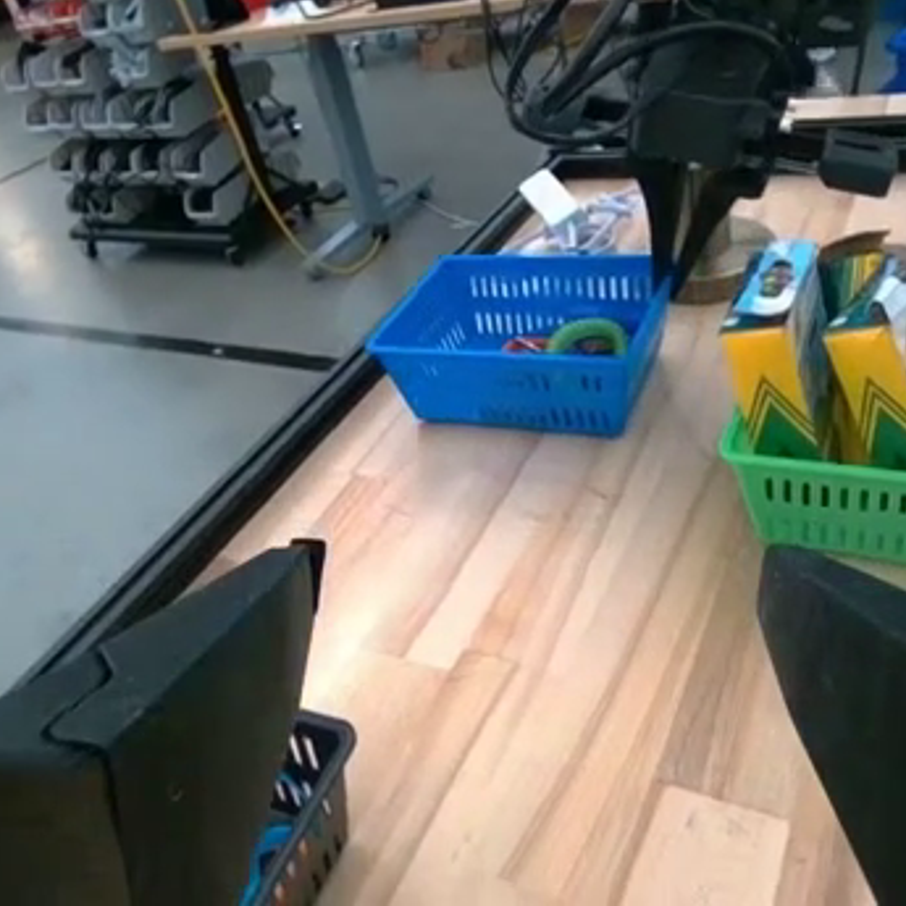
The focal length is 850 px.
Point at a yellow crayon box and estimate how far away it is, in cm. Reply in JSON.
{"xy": [778, 316], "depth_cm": 32.5}
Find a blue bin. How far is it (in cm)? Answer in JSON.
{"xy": [487, 300], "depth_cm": 54.6}
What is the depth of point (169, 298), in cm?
287.5
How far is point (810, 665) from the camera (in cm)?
9.4
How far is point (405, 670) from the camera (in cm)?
35.7
